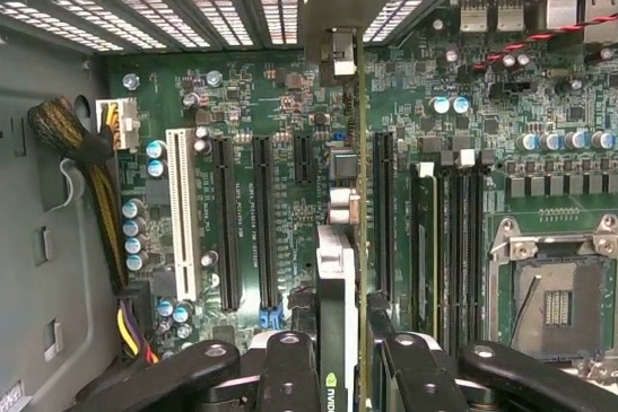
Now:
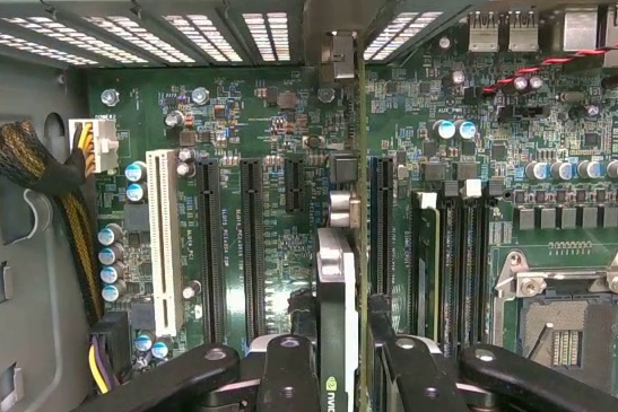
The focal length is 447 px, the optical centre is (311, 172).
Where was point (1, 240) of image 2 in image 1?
[41, 207]
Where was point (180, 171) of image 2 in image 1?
[197, 147]
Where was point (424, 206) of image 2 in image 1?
[422, 175]
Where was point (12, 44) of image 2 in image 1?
[51, 29]
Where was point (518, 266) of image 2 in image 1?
[510, 232]
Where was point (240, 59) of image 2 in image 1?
[251, 42]
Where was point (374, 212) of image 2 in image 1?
[376, 184]
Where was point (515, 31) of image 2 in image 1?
[503, 12]
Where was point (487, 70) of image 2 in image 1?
[478, 50]
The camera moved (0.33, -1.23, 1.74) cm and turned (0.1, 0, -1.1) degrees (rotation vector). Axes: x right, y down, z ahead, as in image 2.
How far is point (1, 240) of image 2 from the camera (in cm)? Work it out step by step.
Same point in image 1: (41, 207)
Lens distortion: small
Without the rotation = (41, 207) rotated by (-0.1, 0, 1.1) degrees = (40, 203)
Parallax in x = 40 - 1 = 39 px
Pixels from centre = 40 - 311 = -271 px
Depth = (focal length × move right - pixels from centre × move ahead) / parallax = (447 × 0.33 - (-271) × 1.74) / 39 = (147.51 - (-471.54)) / 39 = 619.05 / 39 = 15.9 cm
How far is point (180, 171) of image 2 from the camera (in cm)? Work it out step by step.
Same point in image 1: (197, 147)
Lens distortion: small
Without the rotation = (197, 147) rotated by (-0.1, 0, 1.1) degrees = (198, 146)
Parallax in y = 146 - 171 = -25 px
Pixels from centre = 146 - 172 = -26 px
Depth = (focal length × move down - pixels from centre × move ahead) / parallax = (447 × (-1.23) - (-26) × 1.74) / (-25) = (-549.81 - (-45.24)) / (-25) = -504.57 / (-25) = 20.2 cm
